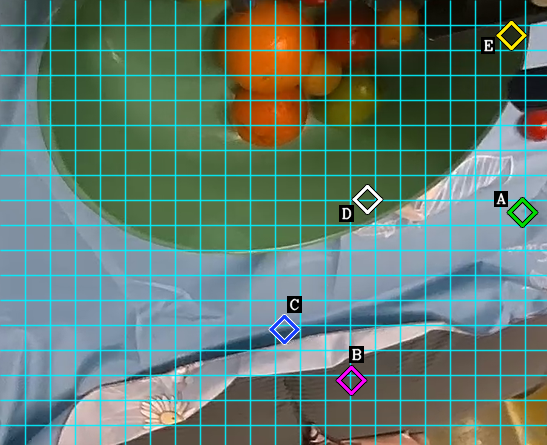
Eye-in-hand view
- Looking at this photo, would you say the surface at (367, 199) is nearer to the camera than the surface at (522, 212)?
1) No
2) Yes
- 2)
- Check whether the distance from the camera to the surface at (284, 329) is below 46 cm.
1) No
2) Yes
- 1)
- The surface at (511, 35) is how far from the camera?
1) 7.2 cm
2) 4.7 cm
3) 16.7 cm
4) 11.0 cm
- 3)
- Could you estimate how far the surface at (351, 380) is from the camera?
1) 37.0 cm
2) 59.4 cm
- 2)
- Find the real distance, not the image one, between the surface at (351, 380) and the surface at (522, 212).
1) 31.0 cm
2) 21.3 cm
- 1)
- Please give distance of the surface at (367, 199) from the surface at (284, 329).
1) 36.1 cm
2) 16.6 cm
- 1)
